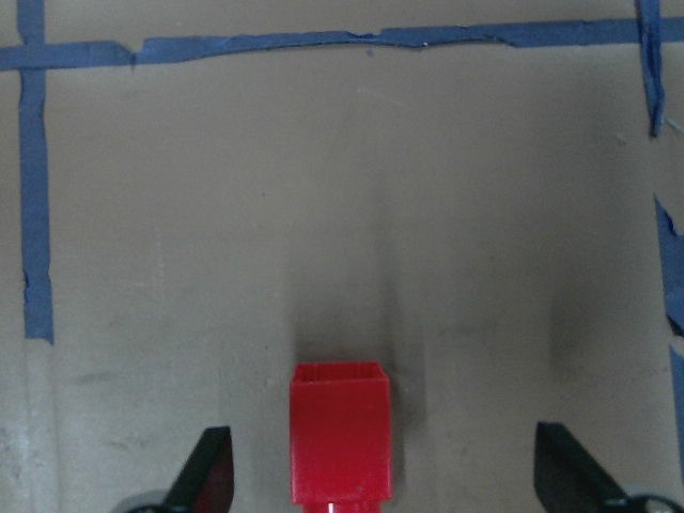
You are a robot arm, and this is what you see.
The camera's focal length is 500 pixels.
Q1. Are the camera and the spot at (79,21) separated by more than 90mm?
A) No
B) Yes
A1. B)

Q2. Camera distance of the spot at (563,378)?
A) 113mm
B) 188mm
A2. B)

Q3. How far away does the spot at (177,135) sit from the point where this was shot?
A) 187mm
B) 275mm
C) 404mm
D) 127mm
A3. A)

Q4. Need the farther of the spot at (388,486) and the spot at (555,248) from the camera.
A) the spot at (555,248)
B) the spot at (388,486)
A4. A)

